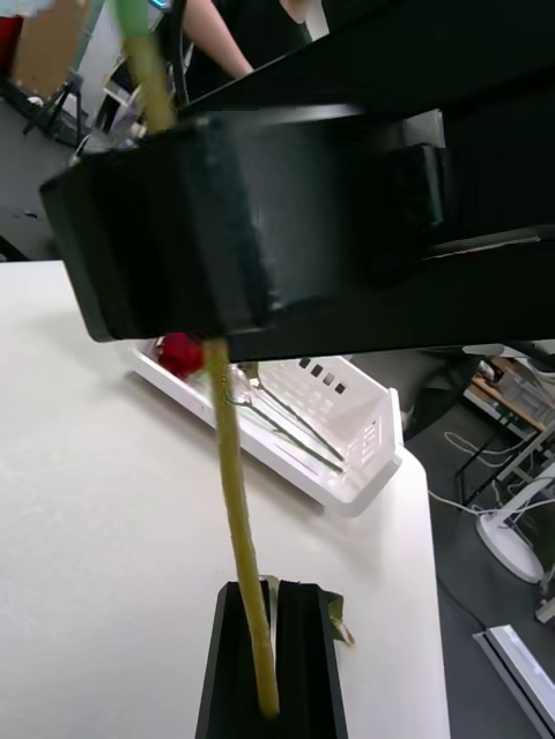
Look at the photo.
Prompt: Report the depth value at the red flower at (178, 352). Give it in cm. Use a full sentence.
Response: The distance from the camera to the red flower at (178, 352) is 60.0 centimetres.

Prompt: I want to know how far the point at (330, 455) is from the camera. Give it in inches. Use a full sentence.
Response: Seen from the camera, the point at (330, 455) lies at a depth of 26.9 inches.

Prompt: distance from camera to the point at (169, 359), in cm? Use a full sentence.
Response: In this image, the depth of the point at (169, 359) is roughly 60.6 centimetres.

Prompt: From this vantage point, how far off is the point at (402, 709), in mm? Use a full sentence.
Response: From the viewpoint of this photo, the point at (402, 709) is 394 millimetres away.

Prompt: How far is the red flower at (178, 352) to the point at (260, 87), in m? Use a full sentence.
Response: Measured in 3D, the distance from the red flower at (178, 352) to the point at (260, 87) is 0.524 metres.

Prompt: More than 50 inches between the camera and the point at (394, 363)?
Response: Yes

